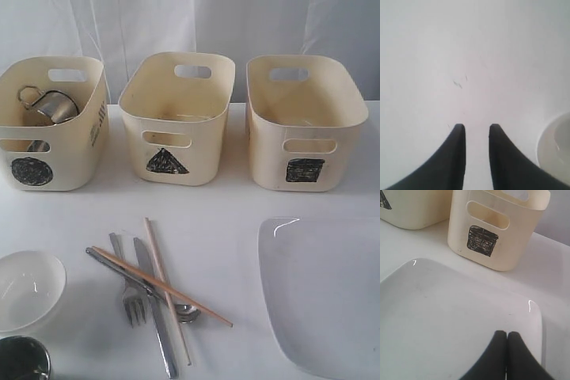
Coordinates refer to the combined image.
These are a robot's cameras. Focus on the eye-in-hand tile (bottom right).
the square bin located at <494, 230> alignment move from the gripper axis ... left 0.020 m; up 0.030 m
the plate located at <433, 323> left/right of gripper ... left
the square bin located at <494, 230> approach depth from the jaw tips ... 0.316 m
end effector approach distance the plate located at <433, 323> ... 0.177 m
